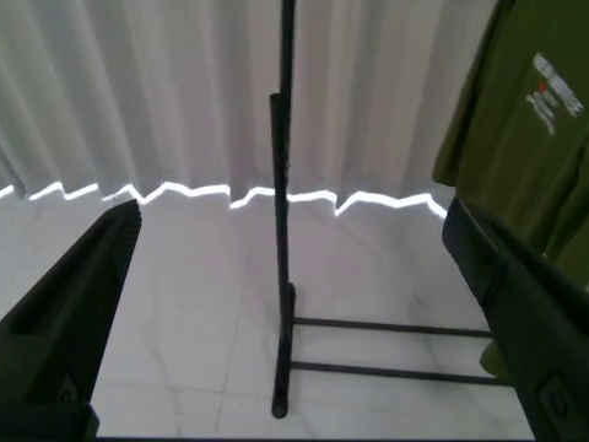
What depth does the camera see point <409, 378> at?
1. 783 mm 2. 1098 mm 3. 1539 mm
2.
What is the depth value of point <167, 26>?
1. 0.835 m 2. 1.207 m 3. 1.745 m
2.
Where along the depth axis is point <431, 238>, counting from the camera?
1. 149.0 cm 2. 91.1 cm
1.
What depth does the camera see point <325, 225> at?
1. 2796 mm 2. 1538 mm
2.
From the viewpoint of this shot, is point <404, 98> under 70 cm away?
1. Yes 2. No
2.
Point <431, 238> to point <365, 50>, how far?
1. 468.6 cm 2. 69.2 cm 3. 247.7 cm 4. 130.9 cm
2.
